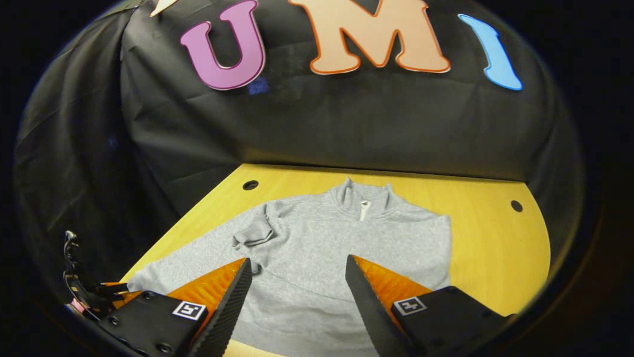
Prompt: What's the straight distance from the sweater at (326, 241) over to the collar at (365, 197)? Use a full sentence.
Response: The segment joining the sweater at (326, 241) and the collar at (365, 197) has a length of 158 mm.

Prompt: Between pixel (188, 153) and pixel (314, 293), how far is it? Use a full sentence.
Response: Between pixel (314, 293) and pixel (188, 153), the distance is 659 mm.

Prompt: Which is closer: the sweater at (326, 241), the collar at (365, 197)? Use a full sentence.
Response: The nearer to the camera, of the sweater at (326, 241) and the collar at (365, 197), is the sweater.

Prompt: Now determine: pixel (435, 168) or pixel (162, 262), which is farther from the camera? Use a full sentence.
Response: In this photo, of pixel (435, 168) and pixel (162, 262), the more distant one is pixel (435, 168).

Prompt: Give me the range from the camera to pixel (314, 293). Use a full sentence.
Response: The picture puts pixel (314, 293) at a depth of 252 mm.

Prompt: Between pixel (162, 262) and pixel (256, 115), what's the distance? Use a full sentence.
Response: The vector from pixel (162, 262) to pixel (256, 115) has a length of 517 mm.

